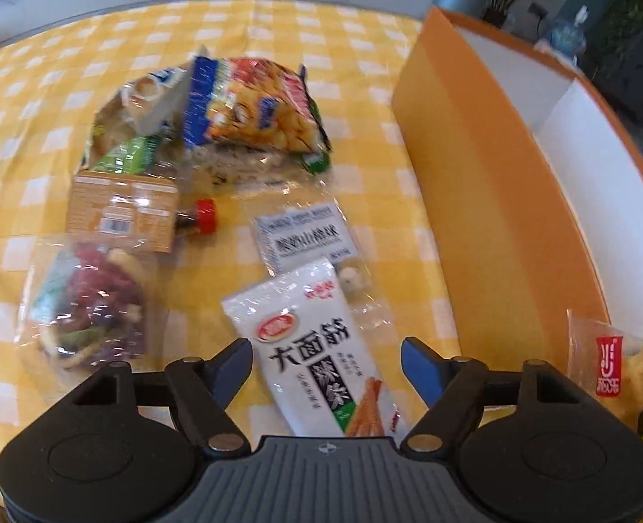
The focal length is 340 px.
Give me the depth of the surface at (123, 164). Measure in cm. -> 17.2 centimeters.
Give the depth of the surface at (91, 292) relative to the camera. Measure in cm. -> It's about 12.7 centimeters away.
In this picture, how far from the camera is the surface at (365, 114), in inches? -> It's about 11.5 inches away.
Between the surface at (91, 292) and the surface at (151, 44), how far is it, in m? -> They're about 0.326 meters apart.
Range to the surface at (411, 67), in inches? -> 10.3 inches from the camera.
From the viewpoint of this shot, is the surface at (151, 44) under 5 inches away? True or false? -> False.
